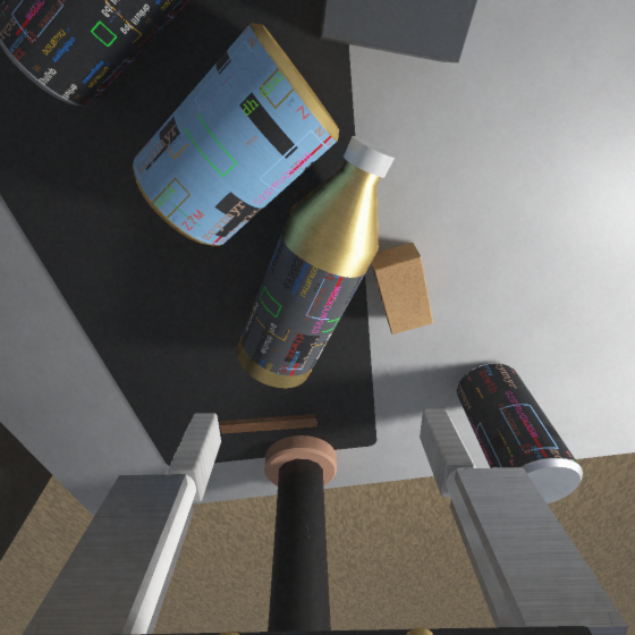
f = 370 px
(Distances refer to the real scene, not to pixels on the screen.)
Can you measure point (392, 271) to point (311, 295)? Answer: 3 inches
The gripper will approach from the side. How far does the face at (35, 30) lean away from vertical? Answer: 84 degrees
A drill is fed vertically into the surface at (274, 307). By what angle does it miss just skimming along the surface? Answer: 50 degrees
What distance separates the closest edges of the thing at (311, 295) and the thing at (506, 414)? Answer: 7 inches
